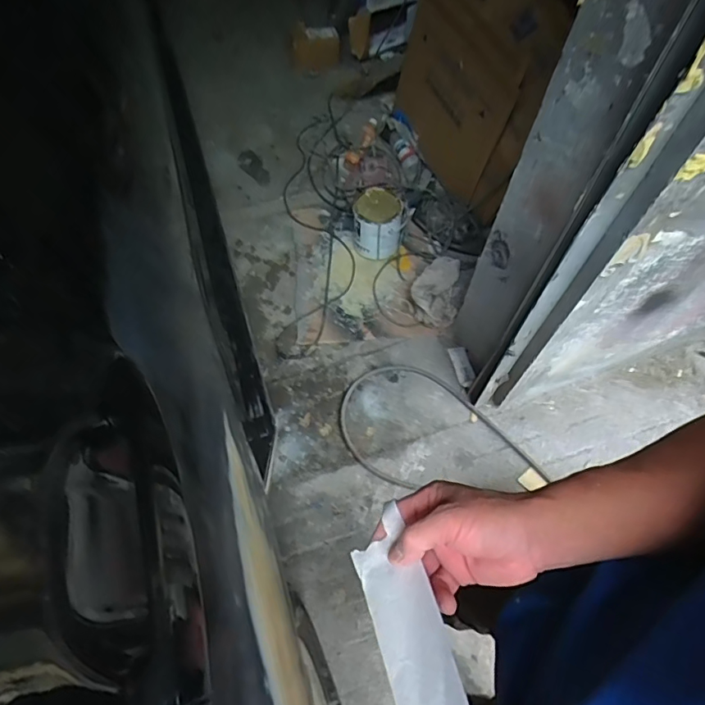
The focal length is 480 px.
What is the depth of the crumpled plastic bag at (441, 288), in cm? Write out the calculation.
Opposite edges: (452, 257), (423, 323)
Physical span ≈ 22.2 cm
Span in the image = sqrt((452 - 423)^2 + (323 - 257)^2) = 72 px
Depth = focal length * physical span / span in the image = 480 * 22.2 / 72 = 148.0 cm
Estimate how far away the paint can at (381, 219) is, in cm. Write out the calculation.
Opposite edges: (378, 187), (378, 260)
Physical span ≈ 23.3 cm
Span in the image = 260 - 187 = 73 px
Depth = focal length * physical span / span in the image = 480 * 23.3 / 73 = 153.2 cm
